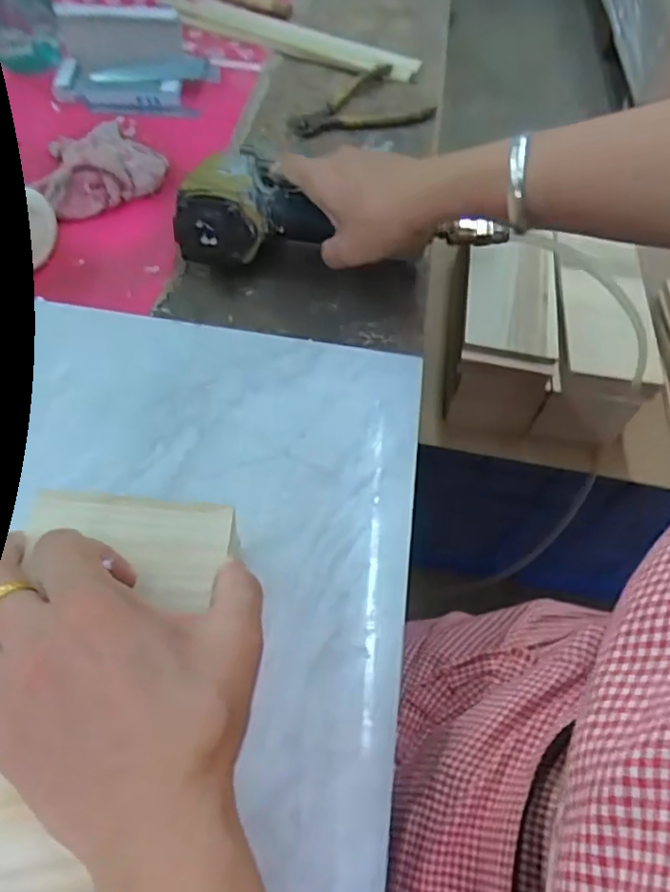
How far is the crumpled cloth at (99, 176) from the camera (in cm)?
56.0
